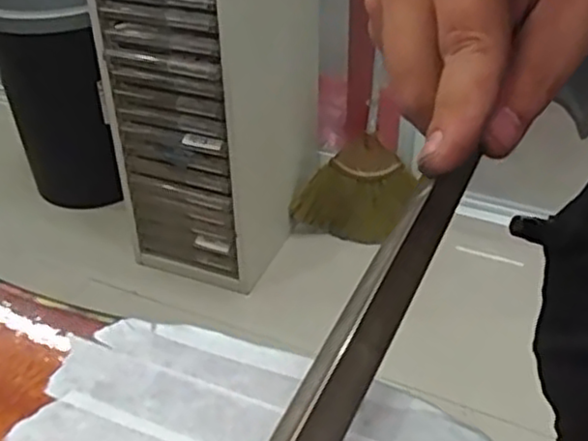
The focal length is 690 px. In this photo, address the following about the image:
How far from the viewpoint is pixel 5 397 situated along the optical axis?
0.529 ft

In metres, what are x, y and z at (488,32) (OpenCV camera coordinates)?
(0.058, -0.056, 0.206)

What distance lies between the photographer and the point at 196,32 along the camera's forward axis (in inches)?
46.46

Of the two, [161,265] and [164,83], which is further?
[161,265]

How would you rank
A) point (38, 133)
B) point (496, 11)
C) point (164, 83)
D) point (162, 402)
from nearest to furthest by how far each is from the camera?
point (162, 402), point (496, 11), point (164, 83), point (38, 133)

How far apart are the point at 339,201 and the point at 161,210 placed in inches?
16.55

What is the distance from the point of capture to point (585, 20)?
0.22 meters

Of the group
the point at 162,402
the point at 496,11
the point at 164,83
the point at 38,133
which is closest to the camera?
the point at 162,402

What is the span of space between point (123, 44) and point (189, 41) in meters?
0.14

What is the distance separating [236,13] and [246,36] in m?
0.06

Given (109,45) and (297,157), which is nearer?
(109,45)

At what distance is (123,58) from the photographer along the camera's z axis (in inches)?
49.97

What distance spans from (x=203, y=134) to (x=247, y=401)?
117.2 cm

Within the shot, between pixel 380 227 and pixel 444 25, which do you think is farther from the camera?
pixel 380 227

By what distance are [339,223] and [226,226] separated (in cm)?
31.9

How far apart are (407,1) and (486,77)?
4.5 centimetres

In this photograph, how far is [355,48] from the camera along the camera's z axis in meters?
2.02

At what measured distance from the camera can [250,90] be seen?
126.8 centimetres

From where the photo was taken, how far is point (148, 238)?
1483mm

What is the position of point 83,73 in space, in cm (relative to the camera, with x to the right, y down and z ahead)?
(-49.9, -34.9, 162.3)

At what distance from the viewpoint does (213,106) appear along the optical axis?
1263 mm

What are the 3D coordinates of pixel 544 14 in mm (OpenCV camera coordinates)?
(80, -66, 223)

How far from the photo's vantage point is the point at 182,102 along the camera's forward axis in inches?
50.32
